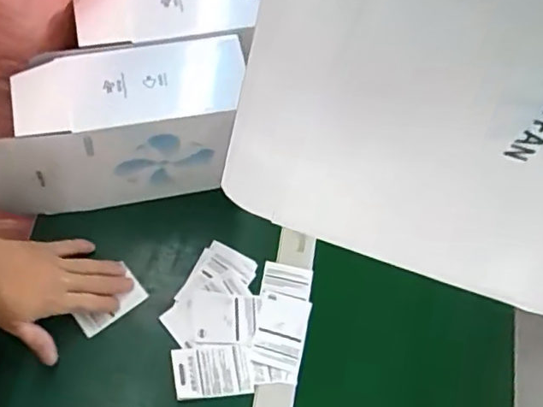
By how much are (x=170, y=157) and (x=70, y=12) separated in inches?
7.33

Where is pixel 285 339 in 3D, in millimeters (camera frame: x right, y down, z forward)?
(12, 152, 652)

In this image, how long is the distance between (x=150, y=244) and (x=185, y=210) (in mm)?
63

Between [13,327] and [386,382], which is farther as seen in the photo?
[386,382]

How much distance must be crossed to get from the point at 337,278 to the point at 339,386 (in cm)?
16.1

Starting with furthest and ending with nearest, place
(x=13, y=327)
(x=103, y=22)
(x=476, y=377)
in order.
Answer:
(x=476, y=377), (x=103, y=22), (x=13, y=327)

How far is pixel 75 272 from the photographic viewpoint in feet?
1.949

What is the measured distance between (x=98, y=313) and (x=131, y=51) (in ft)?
0.930

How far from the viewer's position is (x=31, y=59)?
0.575 m

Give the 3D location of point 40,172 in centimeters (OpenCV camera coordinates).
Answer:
(-25.0, -3.5, 59.2)

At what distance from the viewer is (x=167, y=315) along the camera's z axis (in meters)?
0.636

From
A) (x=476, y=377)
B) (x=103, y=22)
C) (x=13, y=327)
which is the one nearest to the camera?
(x=13, y=327)

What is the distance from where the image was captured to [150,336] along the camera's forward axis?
62.7 centimetres

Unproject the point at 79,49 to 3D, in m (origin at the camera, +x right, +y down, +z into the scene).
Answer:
(-0.201, -0.161, 0.586)

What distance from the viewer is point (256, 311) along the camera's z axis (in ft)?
2.166

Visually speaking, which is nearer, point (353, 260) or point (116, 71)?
point (116, 71)

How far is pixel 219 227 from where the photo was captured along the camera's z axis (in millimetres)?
693

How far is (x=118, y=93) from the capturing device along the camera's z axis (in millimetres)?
570

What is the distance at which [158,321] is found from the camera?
2.079 ft

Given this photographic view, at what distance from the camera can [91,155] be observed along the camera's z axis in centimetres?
58.0

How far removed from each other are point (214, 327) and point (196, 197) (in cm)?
16.4

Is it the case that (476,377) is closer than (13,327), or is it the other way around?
(13,327)

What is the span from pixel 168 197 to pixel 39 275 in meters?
0.199
